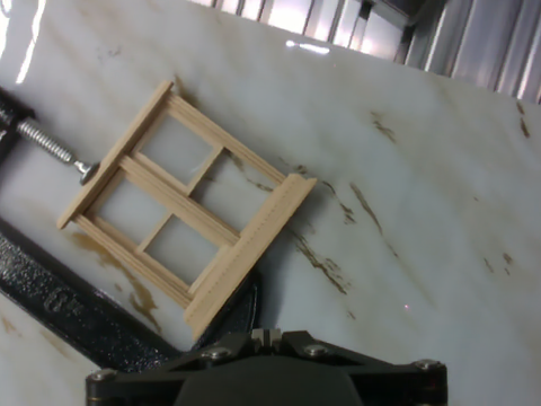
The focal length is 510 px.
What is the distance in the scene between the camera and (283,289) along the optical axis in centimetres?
42.9

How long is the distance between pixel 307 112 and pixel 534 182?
0.649ft

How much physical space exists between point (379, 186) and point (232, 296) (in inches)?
5.94

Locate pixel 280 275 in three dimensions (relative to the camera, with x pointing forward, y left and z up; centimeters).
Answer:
(42.9, -0.8, -6.1)

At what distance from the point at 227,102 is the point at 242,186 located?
2.85 inches

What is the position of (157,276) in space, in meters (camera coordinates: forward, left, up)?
(0.422, 0.093, -0.061)

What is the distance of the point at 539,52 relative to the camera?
424mm

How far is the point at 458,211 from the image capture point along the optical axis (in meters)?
0.424

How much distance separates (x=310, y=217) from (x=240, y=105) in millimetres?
111

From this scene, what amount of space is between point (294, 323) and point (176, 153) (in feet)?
0.565

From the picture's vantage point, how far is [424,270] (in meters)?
0.426

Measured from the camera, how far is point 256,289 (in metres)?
0.412

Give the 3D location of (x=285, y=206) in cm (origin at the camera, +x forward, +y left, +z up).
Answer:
(40.5, -1.2, -0.3)

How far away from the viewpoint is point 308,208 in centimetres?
42.7

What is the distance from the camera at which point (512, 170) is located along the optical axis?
1.387 feet

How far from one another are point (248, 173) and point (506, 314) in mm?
245

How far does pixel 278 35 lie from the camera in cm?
42.6

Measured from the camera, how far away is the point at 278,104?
1.399ft
